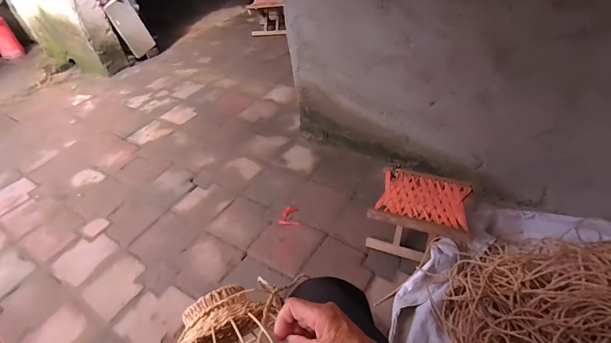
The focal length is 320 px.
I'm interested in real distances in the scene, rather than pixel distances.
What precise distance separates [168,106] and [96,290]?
3.751 feet

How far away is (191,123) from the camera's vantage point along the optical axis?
5.592ft

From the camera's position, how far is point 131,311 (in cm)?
99.4

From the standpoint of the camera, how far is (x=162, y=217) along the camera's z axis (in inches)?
49.84

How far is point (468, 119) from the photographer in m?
1.05

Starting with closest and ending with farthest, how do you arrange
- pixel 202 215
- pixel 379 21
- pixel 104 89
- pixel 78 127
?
pixel 379 21 → pixel 202 215 → pixel 78 127 → pixel 104 89

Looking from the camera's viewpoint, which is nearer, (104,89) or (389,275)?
(389,275)

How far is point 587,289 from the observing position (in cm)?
76.0

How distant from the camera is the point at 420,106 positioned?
112.8 cm

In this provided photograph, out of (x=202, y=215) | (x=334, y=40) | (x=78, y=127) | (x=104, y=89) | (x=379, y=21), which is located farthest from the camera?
(x=104, y=89)

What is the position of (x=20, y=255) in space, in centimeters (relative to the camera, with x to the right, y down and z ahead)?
(-106.5, 31.5, 120.1)

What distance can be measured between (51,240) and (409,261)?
133.2 centimetres

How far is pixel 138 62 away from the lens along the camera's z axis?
2.48 meters

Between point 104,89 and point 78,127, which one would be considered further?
point 104,89

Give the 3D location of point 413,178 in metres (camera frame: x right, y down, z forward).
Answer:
(0.352, 0.022, 1.045)

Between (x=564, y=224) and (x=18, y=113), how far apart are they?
2.88 m

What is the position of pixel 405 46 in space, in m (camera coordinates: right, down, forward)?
(0.314, -0.392, 1.011)

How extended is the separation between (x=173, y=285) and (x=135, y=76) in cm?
182.5

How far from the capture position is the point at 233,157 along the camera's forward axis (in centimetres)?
150.2

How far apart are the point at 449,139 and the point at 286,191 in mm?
643

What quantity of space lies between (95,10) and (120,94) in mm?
575

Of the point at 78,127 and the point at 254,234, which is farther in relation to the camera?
the point at 78,127

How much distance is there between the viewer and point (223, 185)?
1.37 meters
